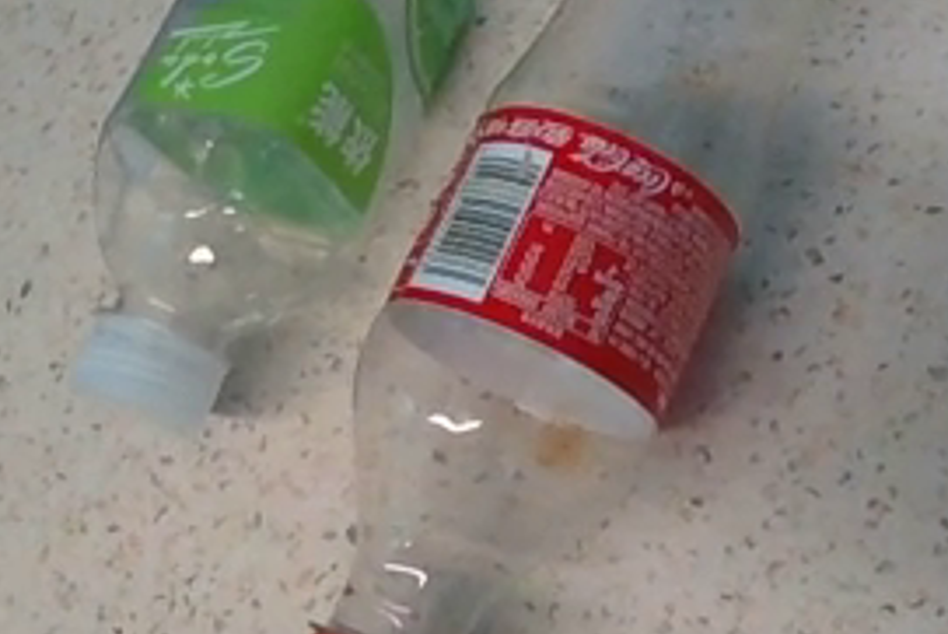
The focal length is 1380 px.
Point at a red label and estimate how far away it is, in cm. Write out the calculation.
Position in the image: (564, 236)
Endpoints: (450, 189), (708, 307)
Size in pixels = √((708 - 450)² + (307 - 189)²) = 284 px
Real size ≈ 5.7 cm
Distance = focal length × real size / size in pixels = 1380 × 5.7 / 284 = 27.7 cm
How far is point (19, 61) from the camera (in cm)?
42.7
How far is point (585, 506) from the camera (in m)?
0.291
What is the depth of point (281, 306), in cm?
32.4
